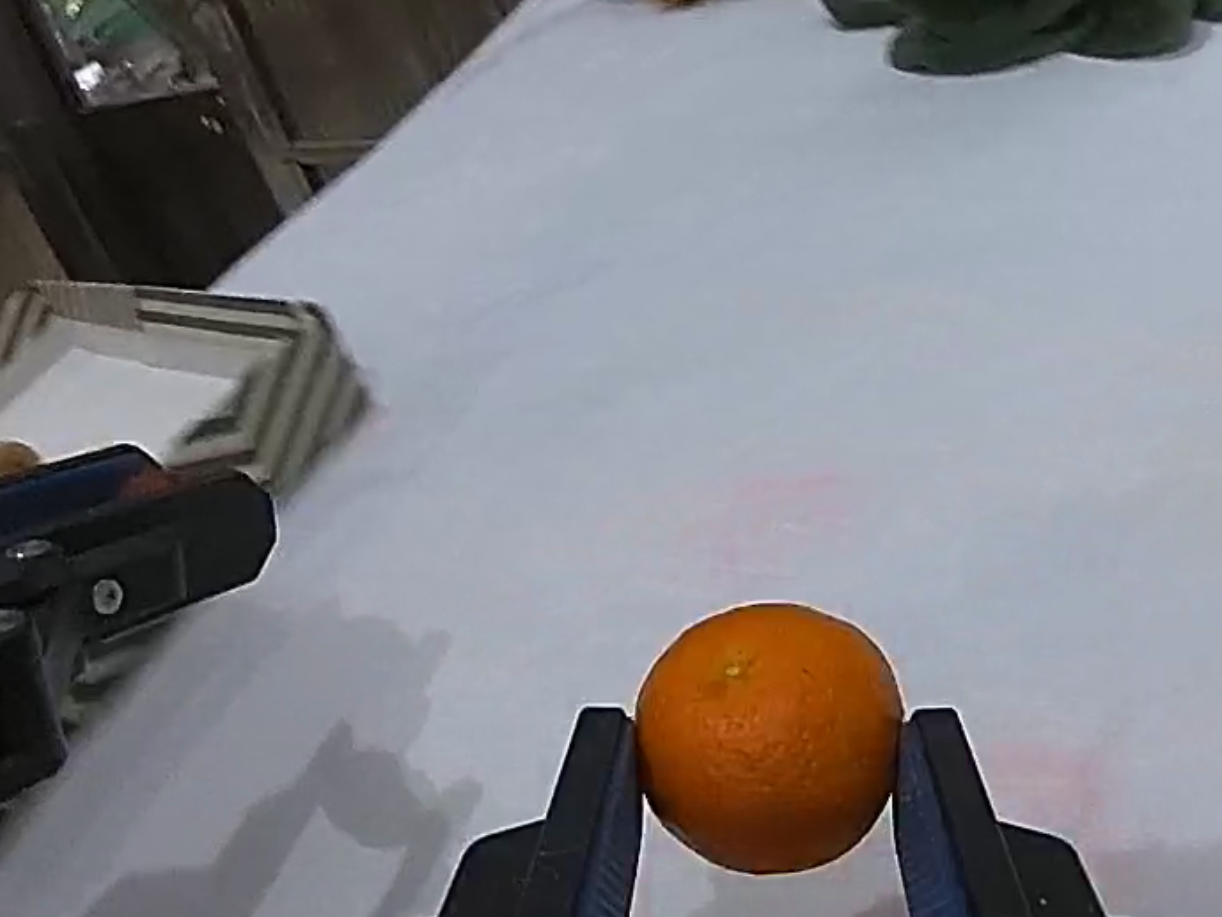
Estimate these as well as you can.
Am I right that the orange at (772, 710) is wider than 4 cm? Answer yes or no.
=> No.
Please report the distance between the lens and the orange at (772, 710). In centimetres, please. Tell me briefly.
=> Estimated at 11.4 cm.
